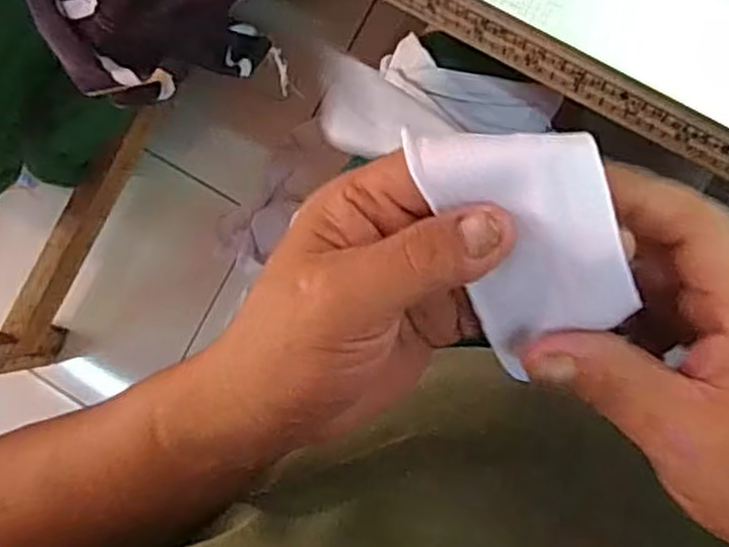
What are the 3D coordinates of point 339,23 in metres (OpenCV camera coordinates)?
(-0.038, -0.380, 1.140)

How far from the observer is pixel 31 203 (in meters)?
1.285

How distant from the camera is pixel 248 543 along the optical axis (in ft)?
0.869

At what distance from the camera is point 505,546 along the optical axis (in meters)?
0.284

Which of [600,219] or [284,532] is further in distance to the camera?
[284,532]

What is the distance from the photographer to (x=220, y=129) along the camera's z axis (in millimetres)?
1202

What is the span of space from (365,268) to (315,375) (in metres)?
0.039

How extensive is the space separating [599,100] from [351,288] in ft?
0.575

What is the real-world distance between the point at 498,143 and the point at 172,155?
40.24 inches

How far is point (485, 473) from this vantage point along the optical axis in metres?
0.313

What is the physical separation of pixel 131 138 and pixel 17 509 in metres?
0.886

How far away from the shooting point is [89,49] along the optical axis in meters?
0.397

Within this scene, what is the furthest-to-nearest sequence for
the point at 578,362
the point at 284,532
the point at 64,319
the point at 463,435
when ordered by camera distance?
the point at 64,319
the point at 463,435
the point at 284,532
the point at 578,362

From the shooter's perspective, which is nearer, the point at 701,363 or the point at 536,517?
the point at 701,363

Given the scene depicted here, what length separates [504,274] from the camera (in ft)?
0.810

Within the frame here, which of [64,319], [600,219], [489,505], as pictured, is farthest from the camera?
[64,319]

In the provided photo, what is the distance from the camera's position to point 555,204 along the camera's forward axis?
226mm

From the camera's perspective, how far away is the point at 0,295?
51.24 inches

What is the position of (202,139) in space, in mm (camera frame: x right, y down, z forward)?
(-255, -212, 1198)

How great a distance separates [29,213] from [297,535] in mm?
1165

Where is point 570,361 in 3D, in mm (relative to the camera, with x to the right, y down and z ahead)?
(69, 29, 247)

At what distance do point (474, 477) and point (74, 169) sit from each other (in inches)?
35.31

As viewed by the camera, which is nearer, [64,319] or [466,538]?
[466,538]
